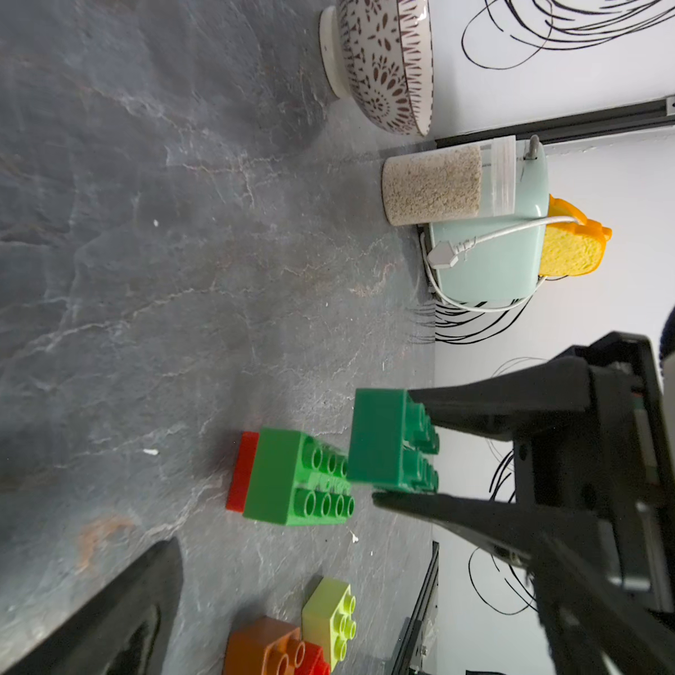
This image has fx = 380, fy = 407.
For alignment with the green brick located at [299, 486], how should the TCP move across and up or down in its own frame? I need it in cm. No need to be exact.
2 cm left, 2 cm down
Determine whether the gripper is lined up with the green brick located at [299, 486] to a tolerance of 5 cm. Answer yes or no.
yes
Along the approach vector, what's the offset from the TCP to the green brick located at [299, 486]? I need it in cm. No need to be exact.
4 cm
